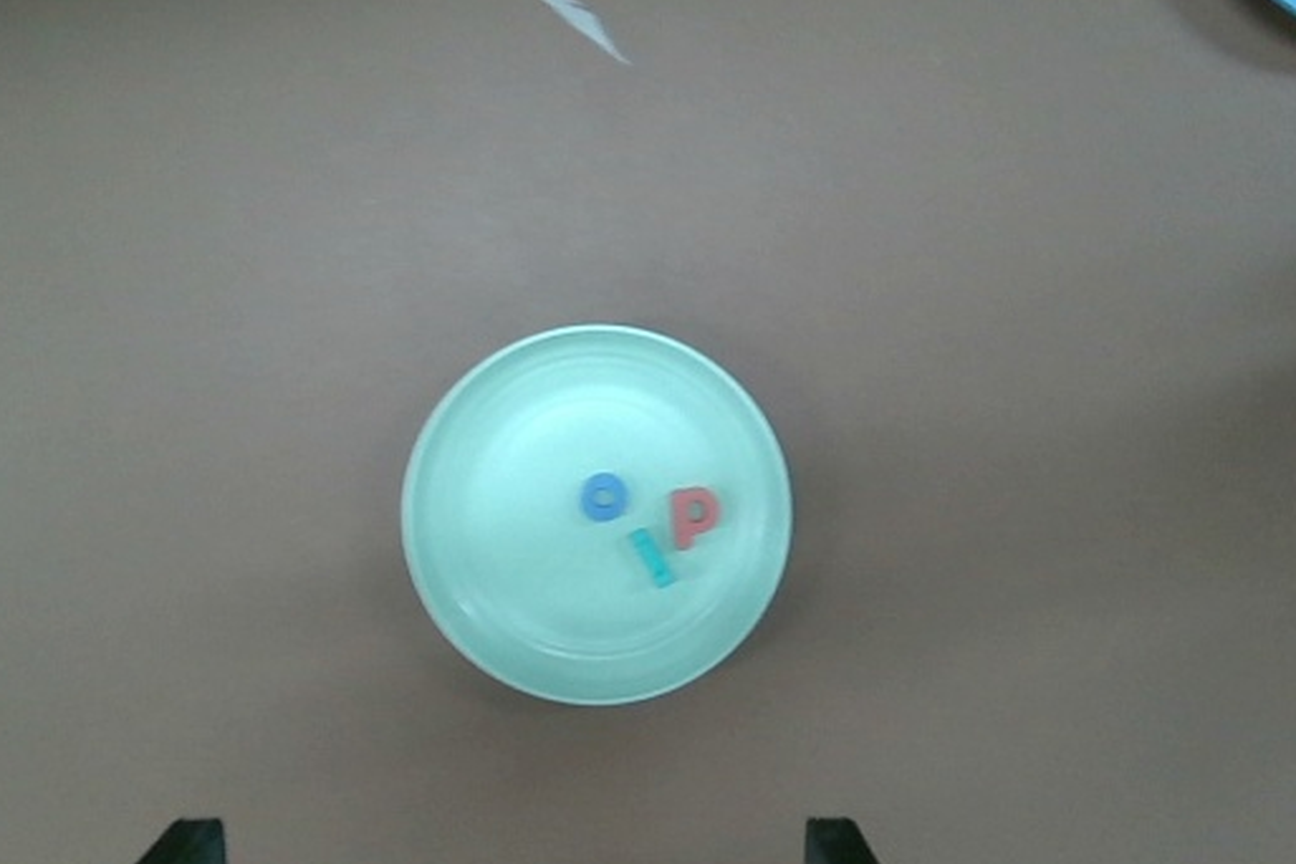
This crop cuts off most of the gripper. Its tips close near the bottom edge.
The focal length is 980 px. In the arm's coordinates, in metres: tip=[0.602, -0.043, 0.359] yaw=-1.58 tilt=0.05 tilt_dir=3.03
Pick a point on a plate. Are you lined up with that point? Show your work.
Plate: at (600, 496)
Going straight down, the gripper lands at: (566, 490)
Offset right in the picture ≈ 0.018 m
Offset up in the picture ≈ -0.004 m
Picture right, in the arm's axes = (cos(yaw), sin(yaw)) = (cos(-1.58), sin(-1.58)) = (-0.009, -1.000)
Picture up, in the arm's axes = (-sin(yaw), cos(yaw)) = (1.000, -0.009)
Move = offset right × picture right + offset up × picture up = 0.018 × (-0.009, -1.000) + (-0.004) × (1.000, -0.009) = (-0.004, -0.018) m
Goal = tip + move = (0.602, -0.043) + (-0.004, -0.018) = (0.598, -0.061) m
Distance to move = √((-0.004)² + (-0.018)²) = 0.018 m
Lined up (within 0.02 m)? 0.018 < 0.02, so yes
